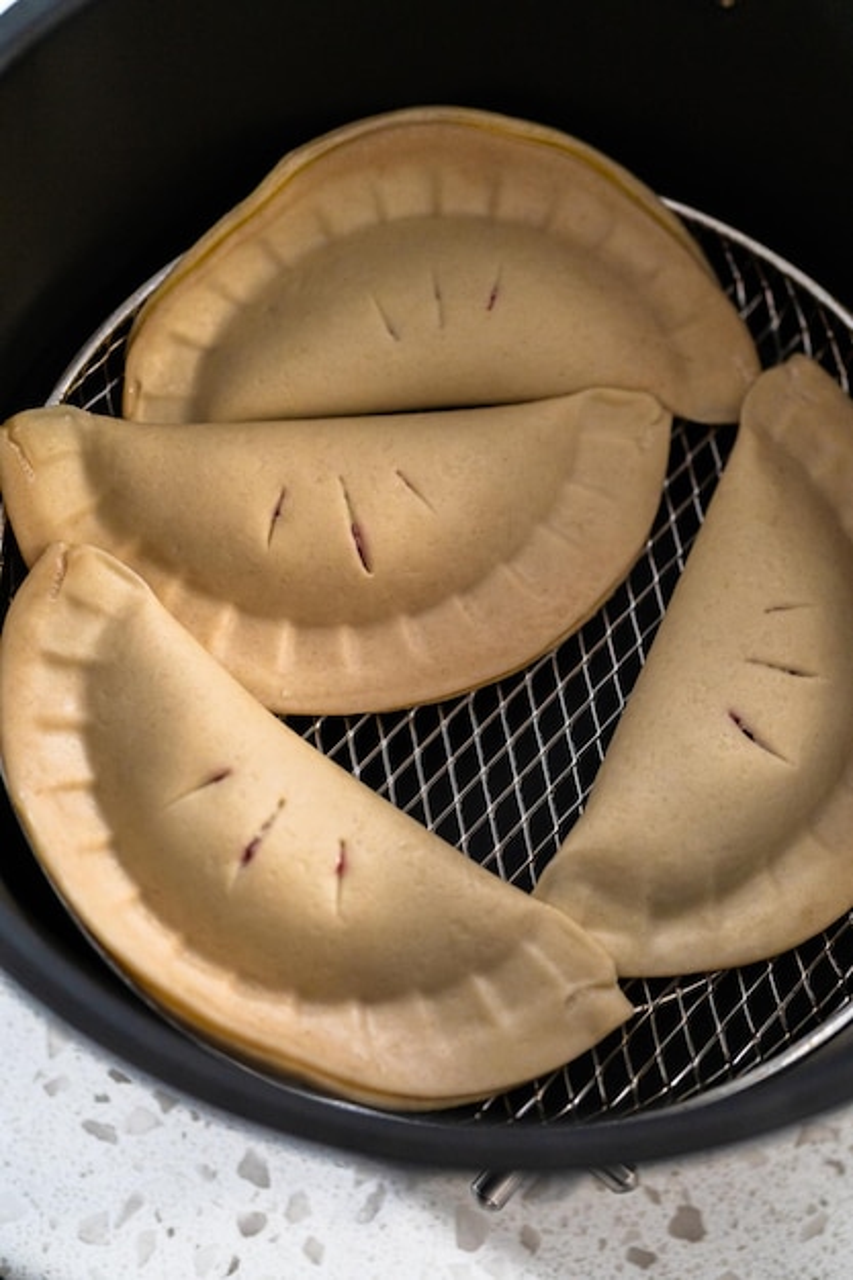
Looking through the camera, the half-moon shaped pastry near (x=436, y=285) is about 578 mm away.
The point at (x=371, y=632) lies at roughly 565 mm from the camera.
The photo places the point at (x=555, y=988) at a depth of 528 mm.
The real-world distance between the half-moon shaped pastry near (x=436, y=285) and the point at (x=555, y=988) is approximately 166 mm.
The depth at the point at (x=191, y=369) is 581 mm.
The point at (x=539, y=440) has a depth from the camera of 570 mm.
